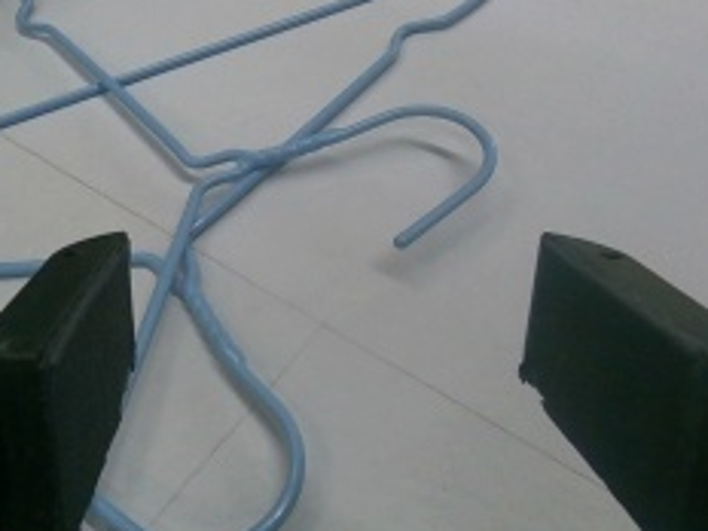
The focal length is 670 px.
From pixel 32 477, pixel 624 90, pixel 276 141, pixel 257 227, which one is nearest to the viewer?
pixel 32 477

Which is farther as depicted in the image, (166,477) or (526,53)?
(526,53)

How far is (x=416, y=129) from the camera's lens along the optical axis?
255 mm

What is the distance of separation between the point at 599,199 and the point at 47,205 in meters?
0.19

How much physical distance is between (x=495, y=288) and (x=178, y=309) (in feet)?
0.32

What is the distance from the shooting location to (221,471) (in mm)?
168

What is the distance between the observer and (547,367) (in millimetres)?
106

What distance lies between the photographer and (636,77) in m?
0.28

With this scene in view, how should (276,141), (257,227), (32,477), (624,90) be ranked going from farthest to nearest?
(624,90)
(276,141)
(257,227)
(32,477)

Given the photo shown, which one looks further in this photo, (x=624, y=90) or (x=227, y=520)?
(x=624, y=90)

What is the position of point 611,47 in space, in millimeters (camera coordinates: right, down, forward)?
(106, -92, 289)

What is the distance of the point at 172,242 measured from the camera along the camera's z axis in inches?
8.51

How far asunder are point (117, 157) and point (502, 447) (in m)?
0.17

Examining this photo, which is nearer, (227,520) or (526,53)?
(227,520)

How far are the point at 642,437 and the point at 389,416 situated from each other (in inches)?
4.00

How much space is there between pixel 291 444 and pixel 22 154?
16.0 cm

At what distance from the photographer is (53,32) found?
291 mm

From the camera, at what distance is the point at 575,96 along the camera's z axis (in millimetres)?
267

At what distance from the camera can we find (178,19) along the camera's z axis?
303 millimetres

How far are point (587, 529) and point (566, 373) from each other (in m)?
0.08

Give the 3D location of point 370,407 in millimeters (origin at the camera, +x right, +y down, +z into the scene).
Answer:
(4, 38, 181)

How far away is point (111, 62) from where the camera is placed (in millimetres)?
282

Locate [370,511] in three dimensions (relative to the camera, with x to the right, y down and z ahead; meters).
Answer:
(0.003, 0.059, 0.164)
